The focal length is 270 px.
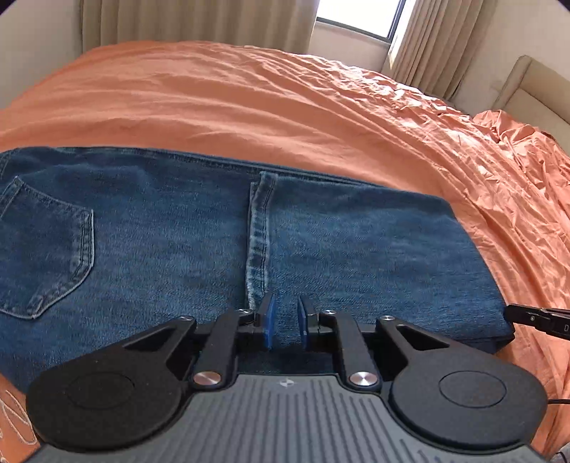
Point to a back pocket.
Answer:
(46, 248)

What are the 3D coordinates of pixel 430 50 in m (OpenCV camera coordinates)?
(0.951, -1.257, 1.235)

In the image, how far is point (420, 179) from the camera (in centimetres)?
40.2

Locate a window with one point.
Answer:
[359,16]

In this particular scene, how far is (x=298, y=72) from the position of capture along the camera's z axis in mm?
641

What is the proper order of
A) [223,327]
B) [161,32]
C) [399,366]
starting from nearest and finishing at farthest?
1. [399,366]
2. [223,327]
3. [161,32]

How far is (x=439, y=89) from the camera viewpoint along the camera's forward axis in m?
1.529

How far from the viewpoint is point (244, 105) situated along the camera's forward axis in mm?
421

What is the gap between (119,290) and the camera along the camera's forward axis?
0.478ft

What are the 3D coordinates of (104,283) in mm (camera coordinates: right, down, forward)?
(-121, 29, 145)

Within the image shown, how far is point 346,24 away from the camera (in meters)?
1.276

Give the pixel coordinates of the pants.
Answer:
[214,248]

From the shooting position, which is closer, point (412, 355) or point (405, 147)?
point (412, 355)

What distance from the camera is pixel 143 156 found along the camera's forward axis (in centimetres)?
22.5

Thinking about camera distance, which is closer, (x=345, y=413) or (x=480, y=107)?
(x=345, y=413)

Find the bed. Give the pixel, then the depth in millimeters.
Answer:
[285,107], 437 millimeters

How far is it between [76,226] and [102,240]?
0.109ft

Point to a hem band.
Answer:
(258,235)

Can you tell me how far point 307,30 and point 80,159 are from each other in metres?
1.511

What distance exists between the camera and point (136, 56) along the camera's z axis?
56.2 centimetres

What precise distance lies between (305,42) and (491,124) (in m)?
1.107

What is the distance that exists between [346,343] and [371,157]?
380 millimetres
